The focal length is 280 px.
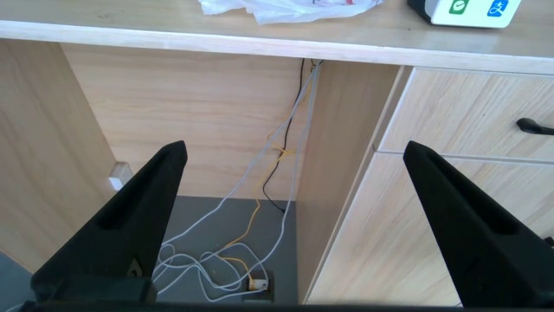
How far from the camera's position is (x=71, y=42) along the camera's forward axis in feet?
0.980

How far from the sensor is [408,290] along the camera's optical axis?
29.88 inches

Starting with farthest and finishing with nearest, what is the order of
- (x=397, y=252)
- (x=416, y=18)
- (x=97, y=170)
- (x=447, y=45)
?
(x=97, y=170) > (x=397, y=252) > (x=416, y=18) > (x=447, y=45)

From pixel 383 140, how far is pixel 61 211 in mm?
923

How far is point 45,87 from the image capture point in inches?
29.98

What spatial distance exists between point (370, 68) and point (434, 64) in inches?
4.79

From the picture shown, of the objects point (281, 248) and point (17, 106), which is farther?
point (281, 248)

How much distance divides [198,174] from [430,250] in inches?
33.74

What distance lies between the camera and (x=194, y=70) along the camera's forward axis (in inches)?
33.01

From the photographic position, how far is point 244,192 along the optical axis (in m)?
1.221

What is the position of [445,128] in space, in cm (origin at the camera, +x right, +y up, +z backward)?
(21.4, 4.7, -37.2)

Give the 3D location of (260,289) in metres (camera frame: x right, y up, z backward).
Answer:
(-0.063, -0.439, -1.034)

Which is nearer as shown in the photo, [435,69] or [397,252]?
[435,69]

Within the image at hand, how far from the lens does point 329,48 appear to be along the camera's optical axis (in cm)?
29.6

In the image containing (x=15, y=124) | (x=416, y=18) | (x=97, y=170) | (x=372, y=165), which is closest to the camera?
(x=416, y=18)

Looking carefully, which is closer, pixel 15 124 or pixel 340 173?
pixel 340 173

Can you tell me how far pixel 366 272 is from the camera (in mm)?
691

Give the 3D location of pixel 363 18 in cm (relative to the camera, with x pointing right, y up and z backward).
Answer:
(10.1, 17.6, -34.5)

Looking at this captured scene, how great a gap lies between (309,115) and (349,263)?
0.446 metres

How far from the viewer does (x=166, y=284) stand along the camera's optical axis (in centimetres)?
103.9

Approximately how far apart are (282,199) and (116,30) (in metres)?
1.018

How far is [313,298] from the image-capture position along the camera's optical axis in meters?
0.818

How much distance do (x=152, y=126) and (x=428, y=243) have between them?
88.6cm
